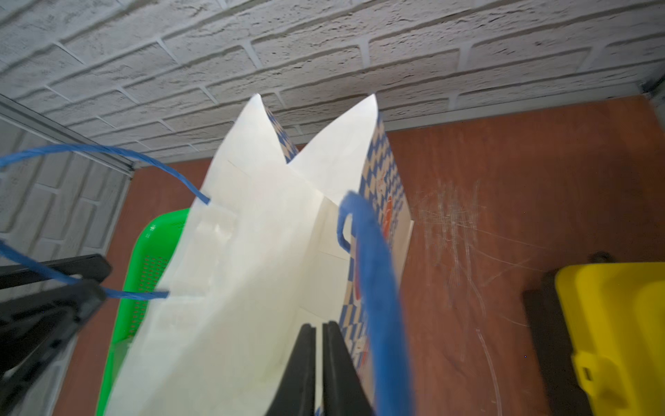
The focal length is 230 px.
Looking through the camera, point x=458, y=251 is about 13.9 inches away.
The vector from point x=152, y=200 to point x=520, y=385 has a length of 32.2 inches.
Along the camera's viewing axis, point x=520, y=385 is 11.3 inches out.
Of point x=47, y=165 and point x=525, y=180, the camera is closer to point x=525, y=180.
Point x=152, y=200 is at a depth of 25.0 inches.
